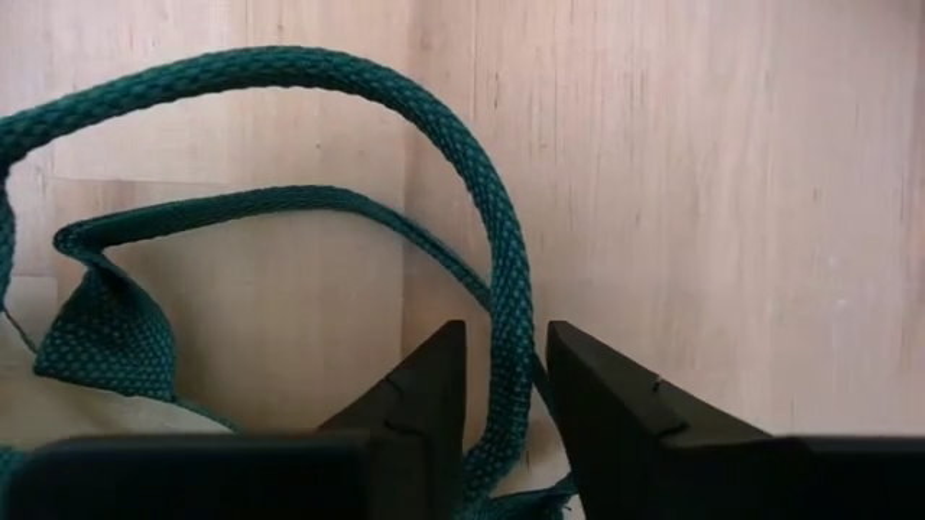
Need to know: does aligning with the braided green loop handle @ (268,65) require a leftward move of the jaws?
yes
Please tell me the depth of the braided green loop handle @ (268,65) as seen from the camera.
9.2 cm
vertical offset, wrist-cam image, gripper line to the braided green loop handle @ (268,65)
up 6.1 cm
